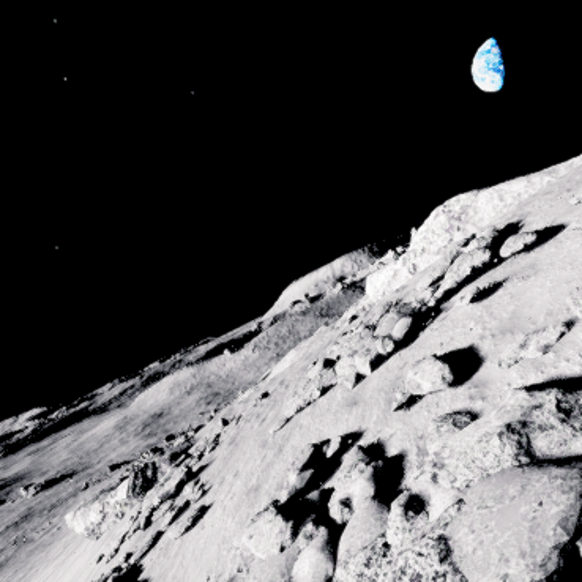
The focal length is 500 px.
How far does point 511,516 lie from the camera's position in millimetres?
4295

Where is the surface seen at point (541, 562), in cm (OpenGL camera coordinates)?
(206, -224, -387)

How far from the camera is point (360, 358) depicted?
11371 mm

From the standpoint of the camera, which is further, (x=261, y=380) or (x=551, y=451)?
(x=261, y=380)

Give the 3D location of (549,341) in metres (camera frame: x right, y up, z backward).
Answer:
(3.42, -0.68, -6.38)

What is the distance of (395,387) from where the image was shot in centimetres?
948

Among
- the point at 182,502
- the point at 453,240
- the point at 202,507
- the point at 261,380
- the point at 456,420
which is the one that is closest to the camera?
the point at 456,420

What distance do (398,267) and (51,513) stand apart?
236 feet

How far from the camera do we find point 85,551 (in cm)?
3193

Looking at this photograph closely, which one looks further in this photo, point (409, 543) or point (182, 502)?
point (182, 502)

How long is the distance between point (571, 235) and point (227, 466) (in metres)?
11.4

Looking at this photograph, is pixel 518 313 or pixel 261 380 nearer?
pixel 518 313

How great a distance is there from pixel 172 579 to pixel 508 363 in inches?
335

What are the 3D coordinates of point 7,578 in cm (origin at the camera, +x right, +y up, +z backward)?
(-2463, -2530, -4468)

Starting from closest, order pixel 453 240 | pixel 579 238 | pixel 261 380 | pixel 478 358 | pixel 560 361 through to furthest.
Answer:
pixel 560 361 < pixel 478 358 < pixel 579 238 < pixel 453 240 < pixel 261 380

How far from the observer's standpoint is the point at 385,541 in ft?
18.2

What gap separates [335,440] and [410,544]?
418 centimetres

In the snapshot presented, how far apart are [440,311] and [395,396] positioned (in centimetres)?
349

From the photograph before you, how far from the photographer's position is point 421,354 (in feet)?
31.6

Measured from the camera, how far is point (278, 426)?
13716 millimetres

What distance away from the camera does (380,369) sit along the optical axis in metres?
10.8

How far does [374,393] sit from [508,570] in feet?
20.1

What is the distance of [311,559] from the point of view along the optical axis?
635 cm
